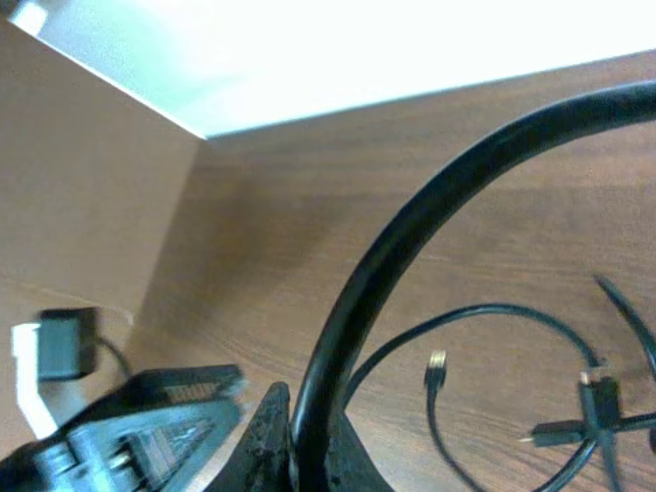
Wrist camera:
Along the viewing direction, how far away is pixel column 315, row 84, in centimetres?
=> 66.2
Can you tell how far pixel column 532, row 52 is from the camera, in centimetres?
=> 49.6
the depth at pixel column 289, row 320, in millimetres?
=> 628
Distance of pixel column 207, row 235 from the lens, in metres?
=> 0.842
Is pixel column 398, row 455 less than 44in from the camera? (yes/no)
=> yes
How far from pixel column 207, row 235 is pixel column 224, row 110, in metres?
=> 0.238
